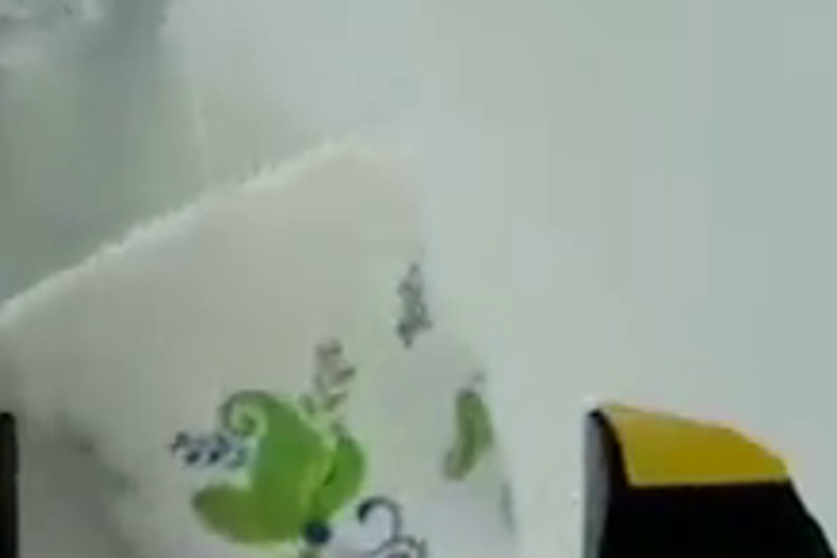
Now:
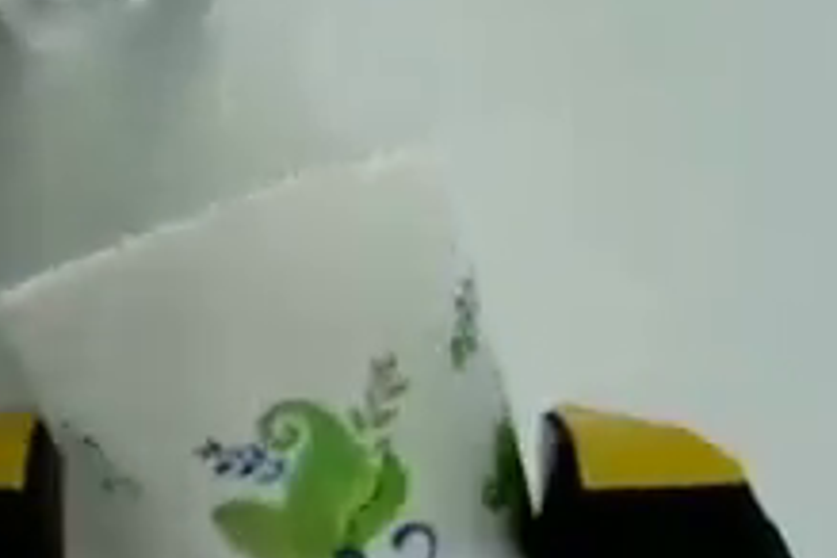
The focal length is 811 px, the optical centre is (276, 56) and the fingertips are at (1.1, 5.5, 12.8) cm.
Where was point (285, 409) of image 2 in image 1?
[242, 399]
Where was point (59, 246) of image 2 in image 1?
[37, 254]
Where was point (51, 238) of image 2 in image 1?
[27, 246]
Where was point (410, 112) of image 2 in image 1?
[372, 109]
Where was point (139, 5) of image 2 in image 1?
[95, 19]
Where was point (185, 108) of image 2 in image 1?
[147, 116]
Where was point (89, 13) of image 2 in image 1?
[47, 29]
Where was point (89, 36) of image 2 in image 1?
[48, 51]
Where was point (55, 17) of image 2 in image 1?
[16, 34]
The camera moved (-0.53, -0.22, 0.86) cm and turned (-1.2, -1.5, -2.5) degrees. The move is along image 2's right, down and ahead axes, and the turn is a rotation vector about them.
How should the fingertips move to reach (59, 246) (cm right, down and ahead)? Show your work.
Same point in image 1: (37, 254)
Lens distortion: too large to triangulate
Estimated depth: about 14.4 cm
Right of the camera: about -4.0 cm
Down from the camera: about 3.5 cm
From the fingertips = (right, down, depth) - fingertips = (-4.0, 3.5, 14.4) - (1.1, 5.5, 12.8) = (-5.1, -2.0, 1.6) cm
Would the fingertips close on that exact spot? no
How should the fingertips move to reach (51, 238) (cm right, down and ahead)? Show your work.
Same point in image 1: (27, 246)
Lens distortion: too large to triangulate
Estimated depth: about 14.4 cm
Right of the camera: about -4.2 cm
Down from the camera: about 3.4 cm
From the fingertips = (right, down, depth) - fingertips = (-4.2, 3.4, 14.4) - (1.1, 5.5, 12.8) = (-5.3, -2.1, 1.6) cm
Would the fingertips close on that exact spot? no
